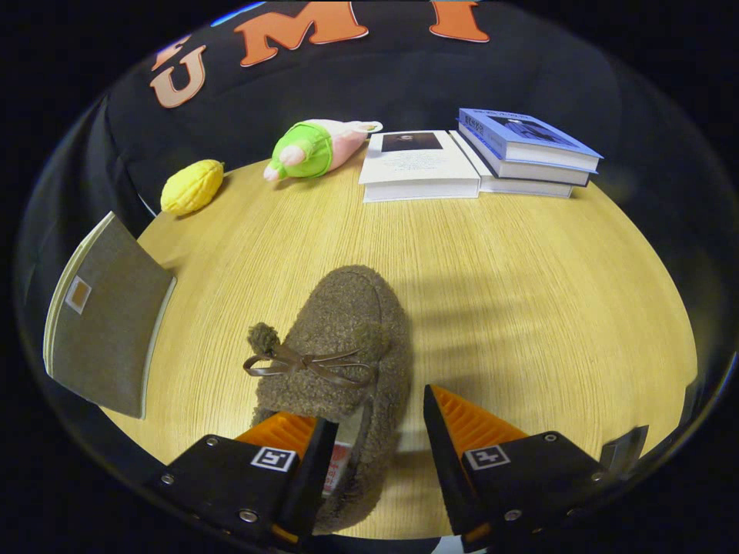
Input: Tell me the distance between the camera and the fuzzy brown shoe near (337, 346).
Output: 14.7 centimetres, roughly.
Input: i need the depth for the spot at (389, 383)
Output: I'd say 14.0 centimetres.
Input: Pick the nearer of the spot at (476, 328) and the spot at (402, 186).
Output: The spot at (476, 328) is nearer the lens.
